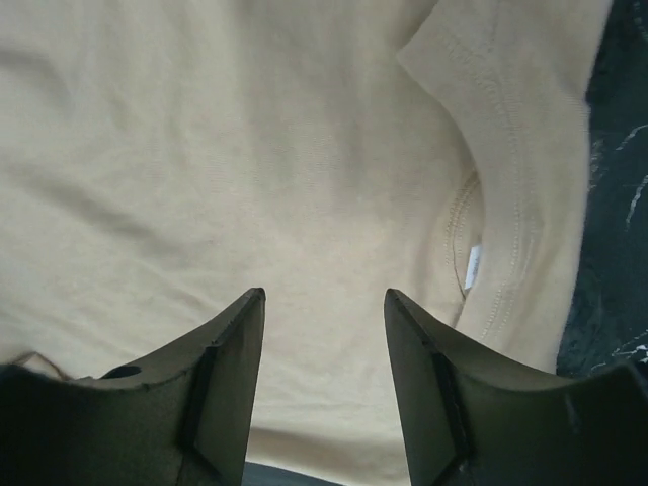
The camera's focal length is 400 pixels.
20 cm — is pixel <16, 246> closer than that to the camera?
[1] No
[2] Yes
1
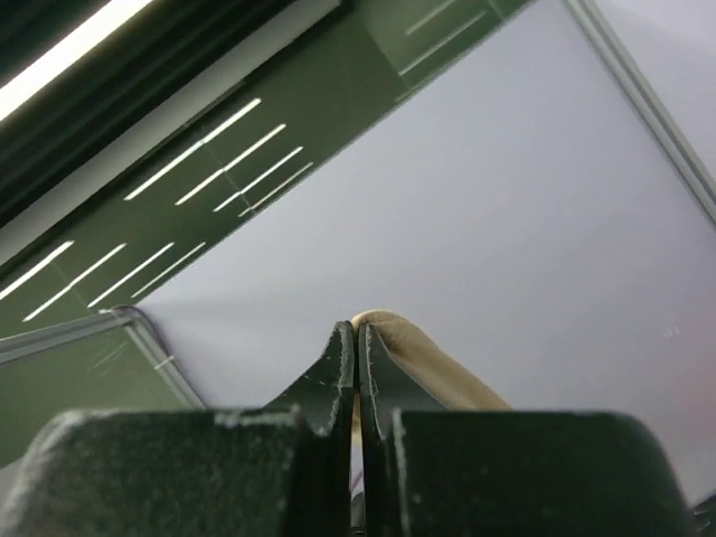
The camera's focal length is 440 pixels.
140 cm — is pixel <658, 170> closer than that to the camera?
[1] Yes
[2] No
1
